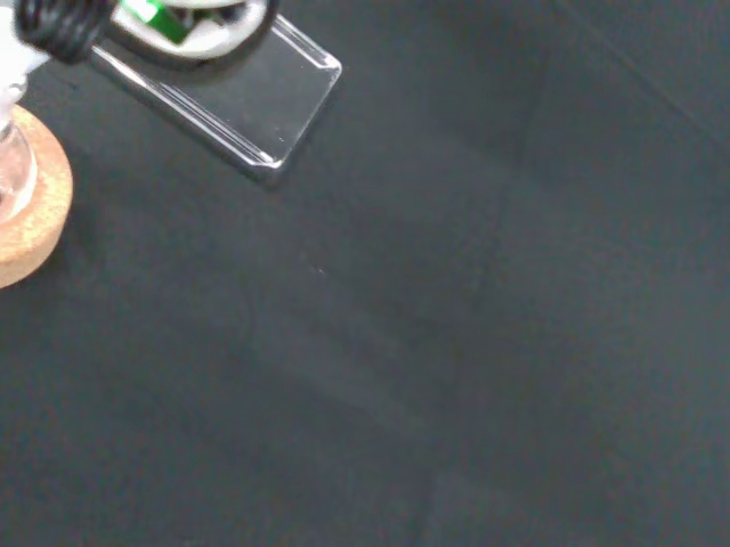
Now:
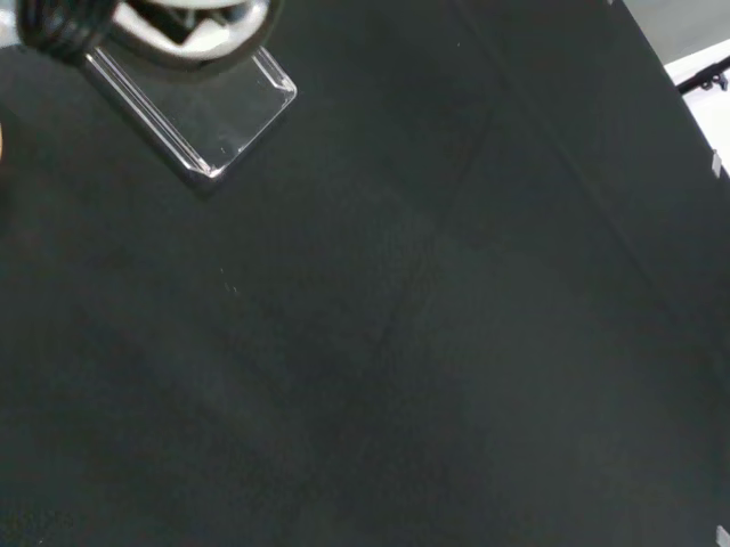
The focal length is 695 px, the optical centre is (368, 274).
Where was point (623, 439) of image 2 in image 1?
out of view
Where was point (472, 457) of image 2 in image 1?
[602, 398]
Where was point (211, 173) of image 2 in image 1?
[275, 164]
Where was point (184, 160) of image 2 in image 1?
[246, 157]
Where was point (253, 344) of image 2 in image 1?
[351, 322]
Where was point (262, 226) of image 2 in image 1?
[335, 205]
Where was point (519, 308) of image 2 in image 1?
[620, 238]
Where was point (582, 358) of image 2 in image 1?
[700, 277]
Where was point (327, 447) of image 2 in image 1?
[447, 410]
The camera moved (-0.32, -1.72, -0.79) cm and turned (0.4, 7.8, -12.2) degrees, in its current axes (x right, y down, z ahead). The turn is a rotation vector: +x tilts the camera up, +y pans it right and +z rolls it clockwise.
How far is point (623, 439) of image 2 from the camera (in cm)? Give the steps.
Match in image 1: out of view, so can't triangulate
Estimated depth ≈ 59.9 cm
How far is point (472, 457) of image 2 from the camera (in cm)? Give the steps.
Match in image 1: (602, 398)
Lens distortion: small
Without the rotation = (602, 398) rotated by (-0.4, -7.8, 12.2) degrees = (471, 434)
Shift in y = 434 - 457 = -23 px
Pixels from centre = 434 - 274 = 160 px
Depth = (focal length · move down - pixels from centre · move ahead) / shift = (695 · (-1.72) - 160 · (-0.79)) / (-23) = (-1195.4 - (-126.4)) / (-23) = -1069 / (-23) = 46.5 cm
